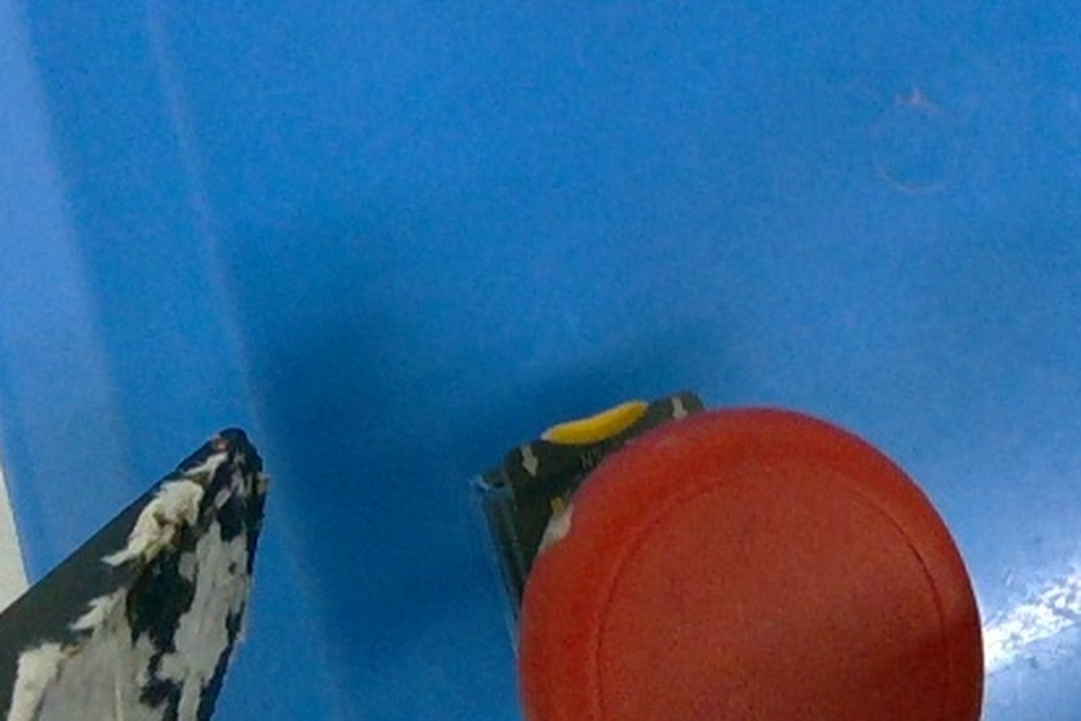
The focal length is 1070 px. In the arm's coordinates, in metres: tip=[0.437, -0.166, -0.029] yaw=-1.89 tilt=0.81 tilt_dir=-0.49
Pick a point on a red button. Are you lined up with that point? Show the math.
Red button: pixel (751, 622)
Going straight down, the gripper lands at: (708, 467)
Gap right in the image ≈ 0.000 m
Gap up in the image ≈ -0.012 m
Image right, in the arm's axes = (cos(yaw), sin(yaw)) = (cos(-1.89), sin(-1.89)) = (-0.314, -0.949)
Image up, in the arm's axes = (-sin(yaw), cos(yaw)) = (0.949, -0.314)
Move = gap right × image right + gap up × image up = 0.000 × (-0.314, -0.949) + (-0.012) × (0.949, -0.314) = (-0.011, 0.004) m
Goal = tip + move = (0.437, -0.166) + (-0.011, 0.004) = (0.426, -0.162) m
Length of the move = √((-0.011)² + 0.004²) = 0.012 m
Lined up (within 0.02 m)? 0.012 < 0.02, so yes
